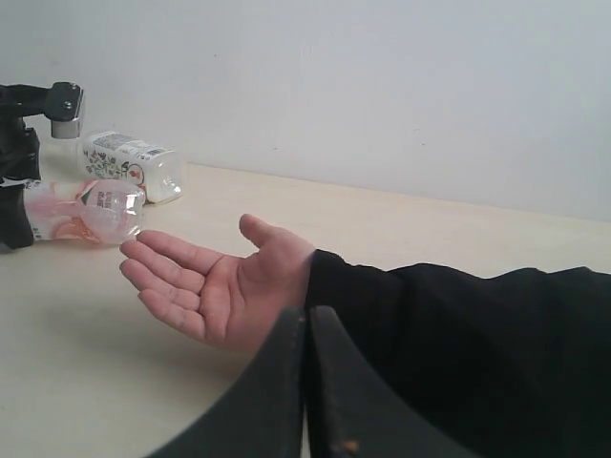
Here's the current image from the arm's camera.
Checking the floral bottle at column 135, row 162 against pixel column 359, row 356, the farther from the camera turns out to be the floral bottle at column 135, row 162.
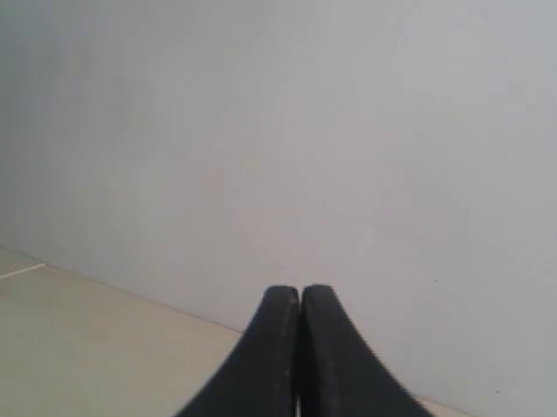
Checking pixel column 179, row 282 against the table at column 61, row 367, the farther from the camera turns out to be pixel column 179, row 282.
